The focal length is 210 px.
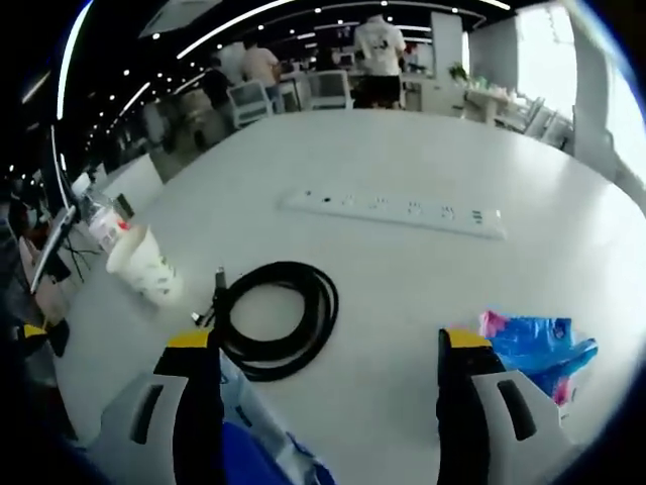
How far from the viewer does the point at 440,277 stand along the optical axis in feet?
0.569

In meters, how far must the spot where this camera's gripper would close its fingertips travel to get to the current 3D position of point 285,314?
0.065

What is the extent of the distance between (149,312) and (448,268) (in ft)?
1.097

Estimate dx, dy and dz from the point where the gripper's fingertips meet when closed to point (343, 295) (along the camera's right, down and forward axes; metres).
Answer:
(0.003, -0.007, 0.050)

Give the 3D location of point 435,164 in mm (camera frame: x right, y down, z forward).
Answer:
(185, -127, 318)

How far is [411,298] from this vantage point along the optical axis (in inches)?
6.50

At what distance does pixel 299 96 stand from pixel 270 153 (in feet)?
10.521

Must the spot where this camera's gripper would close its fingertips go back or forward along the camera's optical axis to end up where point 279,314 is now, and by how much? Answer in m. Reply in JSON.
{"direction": "forward", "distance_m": 0.044}

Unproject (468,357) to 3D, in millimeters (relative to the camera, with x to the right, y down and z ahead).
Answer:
(60, 50, 66)

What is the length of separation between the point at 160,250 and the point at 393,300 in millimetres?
329

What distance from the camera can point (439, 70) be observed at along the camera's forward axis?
315.7 cm

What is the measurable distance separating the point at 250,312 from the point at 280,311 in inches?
1.11

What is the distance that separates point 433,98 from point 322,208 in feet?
8.917

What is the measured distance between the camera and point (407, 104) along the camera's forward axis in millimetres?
2213

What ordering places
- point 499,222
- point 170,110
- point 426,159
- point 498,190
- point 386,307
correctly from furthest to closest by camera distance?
point 170,110
point 426,159
point 498,190
point 499,222
point 386,307

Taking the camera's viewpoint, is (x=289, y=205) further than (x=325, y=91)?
No

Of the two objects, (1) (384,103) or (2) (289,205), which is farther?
(1) (384,103)

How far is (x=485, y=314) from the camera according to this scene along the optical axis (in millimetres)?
127

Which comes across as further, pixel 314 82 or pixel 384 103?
pixel 384 103

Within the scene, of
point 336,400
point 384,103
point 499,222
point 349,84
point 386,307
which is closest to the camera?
point 336,400

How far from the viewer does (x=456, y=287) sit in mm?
163

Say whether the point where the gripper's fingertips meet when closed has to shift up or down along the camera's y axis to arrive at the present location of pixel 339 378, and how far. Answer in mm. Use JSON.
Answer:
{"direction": "down", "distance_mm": 44}

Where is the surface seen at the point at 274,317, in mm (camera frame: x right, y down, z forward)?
(-45, 67, 170)

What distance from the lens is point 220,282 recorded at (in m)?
0.181

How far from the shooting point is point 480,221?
0.212 m

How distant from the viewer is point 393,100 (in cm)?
191.7

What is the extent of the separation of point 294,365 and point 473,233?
8.79 inches
